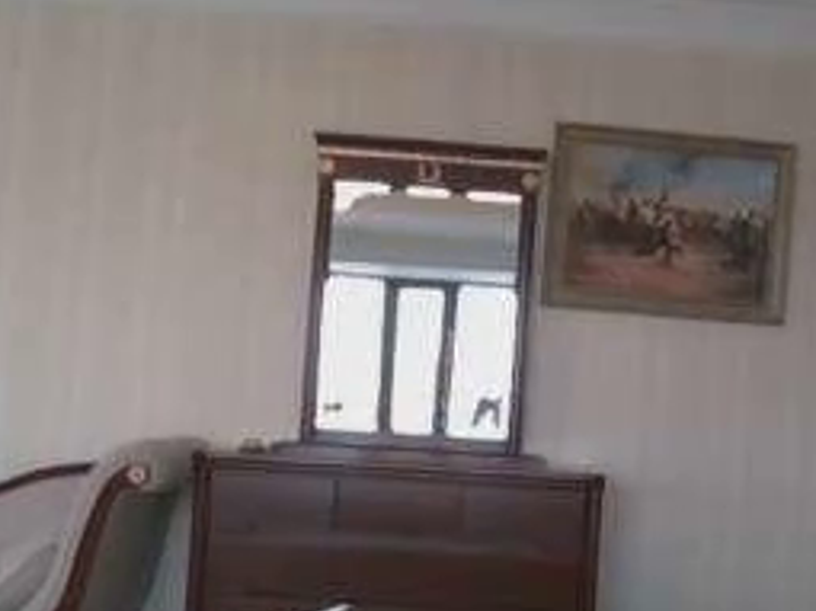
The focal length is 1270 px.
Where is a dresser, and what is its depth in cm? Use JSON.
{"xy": [462, 558], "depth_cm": 356.5}
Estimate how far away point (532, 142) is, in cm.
411.3
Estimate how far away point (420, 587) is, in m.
3.548
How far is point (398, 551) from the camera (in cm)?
354.9
